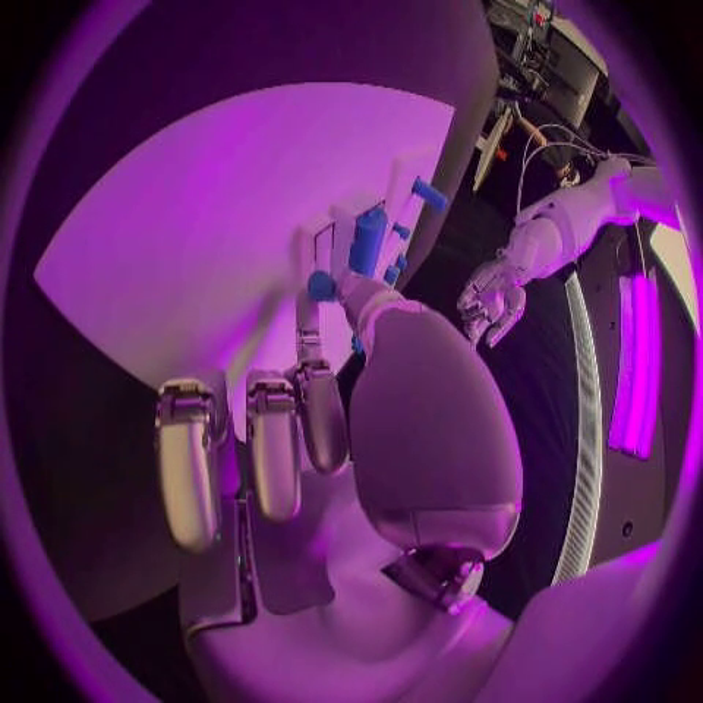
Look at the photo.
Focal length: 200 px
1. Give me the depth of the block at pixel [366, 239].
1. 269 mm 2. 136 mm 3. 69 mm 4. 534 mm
2
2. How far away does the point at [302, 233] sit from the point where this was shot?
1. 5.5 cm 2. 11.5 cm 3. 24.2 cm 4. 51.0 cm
2
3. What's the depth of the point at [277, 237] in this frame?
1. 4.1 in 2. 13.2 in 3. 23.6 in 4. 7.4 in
1
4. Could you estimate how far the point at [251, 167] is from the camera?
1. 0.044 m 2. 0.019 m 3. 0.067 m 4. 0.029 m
3
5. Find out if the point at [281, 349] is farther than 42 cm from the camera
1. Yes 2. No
2
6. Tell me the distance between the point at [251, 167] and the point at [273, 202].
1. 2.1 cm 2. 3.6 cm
1
